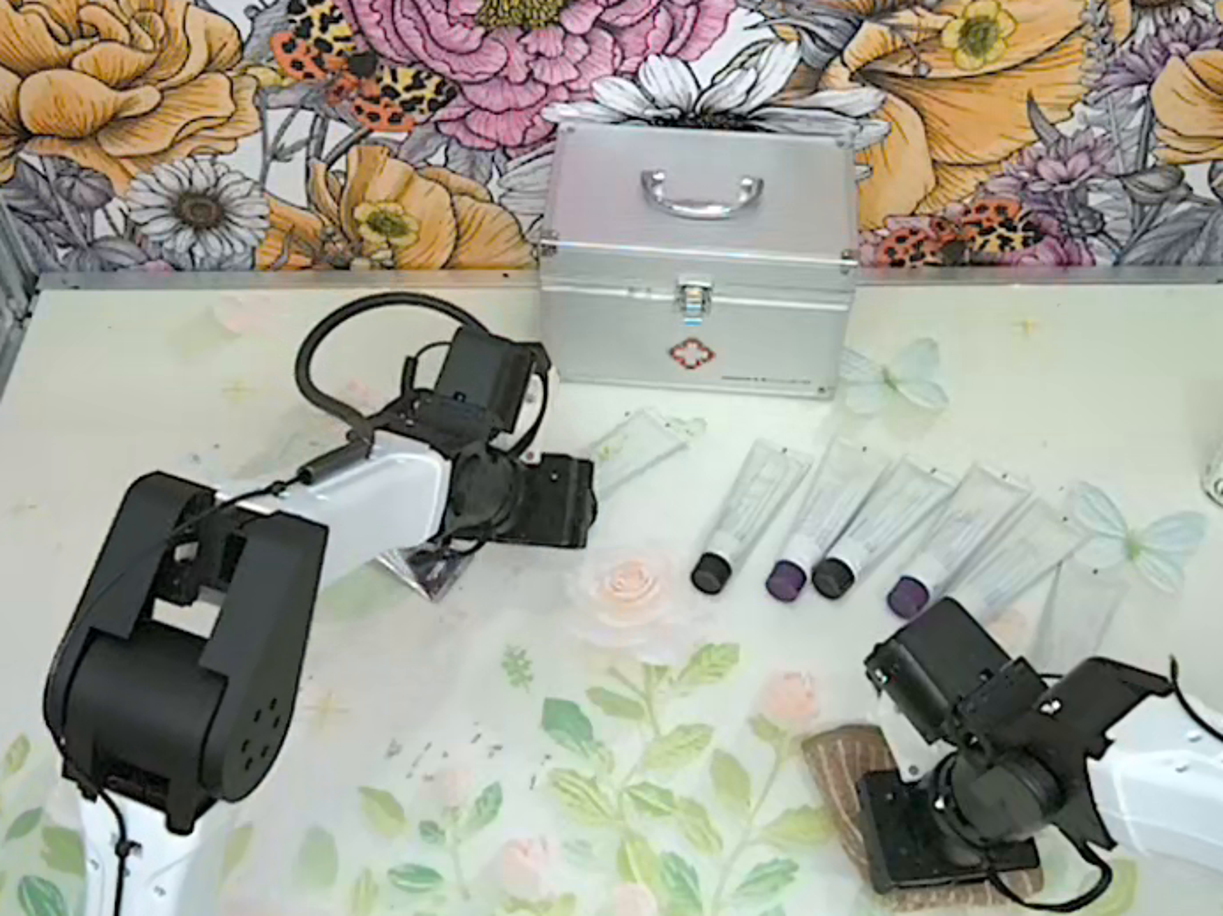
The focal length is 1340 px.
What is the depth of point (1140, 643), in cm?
100.5
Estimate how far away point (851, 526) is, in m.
1.047
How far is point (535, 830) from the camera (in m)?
0.904
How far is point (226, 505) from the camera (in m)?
0.609
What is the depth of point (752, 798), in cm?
92.0
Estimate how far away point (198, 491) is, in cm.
61.2
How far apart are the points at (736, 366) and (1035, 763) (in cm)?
54.4
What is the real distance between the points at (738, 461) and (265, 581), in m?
0.585
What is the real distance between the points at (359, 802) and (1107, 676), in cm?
51.2
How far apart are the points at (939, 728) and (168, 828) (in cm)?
39.6
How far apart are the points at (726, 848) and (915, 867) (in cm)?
16.1
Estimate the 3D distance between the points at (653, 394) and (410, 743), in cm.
36.7
